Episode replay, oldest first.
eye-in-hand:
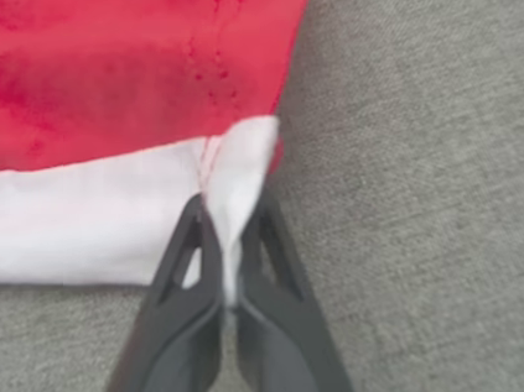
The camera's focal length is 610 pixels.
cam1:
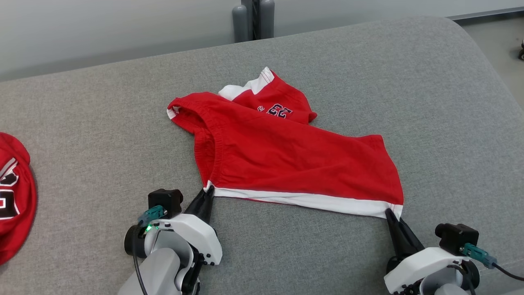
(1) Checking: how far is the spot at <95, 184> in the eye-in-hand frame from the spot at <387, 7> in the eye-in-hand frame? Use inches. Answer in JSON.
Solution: {"value_in": 2.9}
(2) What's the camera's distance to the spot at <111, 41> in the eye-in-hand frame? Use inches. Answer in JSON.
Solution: {"value_in": 4.4}
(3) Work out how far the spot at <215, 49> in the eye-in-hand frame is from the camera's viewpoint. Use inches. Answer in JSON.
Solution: {"value_in": 4.2}
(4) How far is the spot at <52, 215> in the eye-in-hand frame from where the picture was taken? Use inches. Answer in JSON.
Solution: {"value_in": 4.7}
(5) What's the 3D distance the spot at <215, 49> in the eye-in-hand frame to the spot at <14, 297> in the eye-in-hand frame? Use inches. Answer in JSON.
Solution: {"value_in": 2.5}
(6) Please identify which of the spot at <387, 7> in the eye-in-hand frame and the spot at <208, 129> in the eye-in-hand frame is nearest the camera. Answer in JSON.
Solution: {"value": "spot at <208, 129> in the eye-in-hand frame"}
